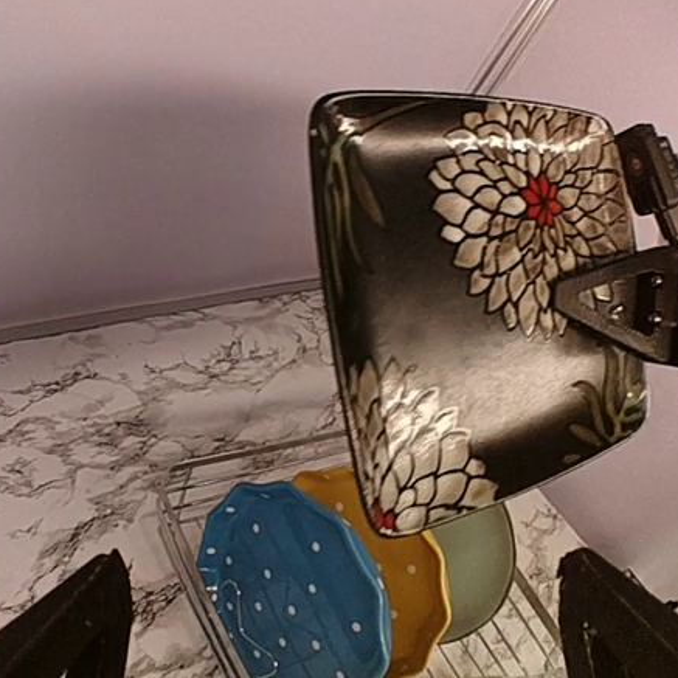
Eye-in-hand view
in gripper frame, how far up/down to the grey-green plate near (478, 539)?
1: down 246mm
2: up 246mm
1
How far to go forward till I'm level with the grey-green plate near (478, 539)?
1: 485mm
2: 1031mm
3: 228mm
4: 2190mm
3
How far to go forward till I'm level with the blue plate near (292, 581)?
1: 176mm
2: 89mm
1
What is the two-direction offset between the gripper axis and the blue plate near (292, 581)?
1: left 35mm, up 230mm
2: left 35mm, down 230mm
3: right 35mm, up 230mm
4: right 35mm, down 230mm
2
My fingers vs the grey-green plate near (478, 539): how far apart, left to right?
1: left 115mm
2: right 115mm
2
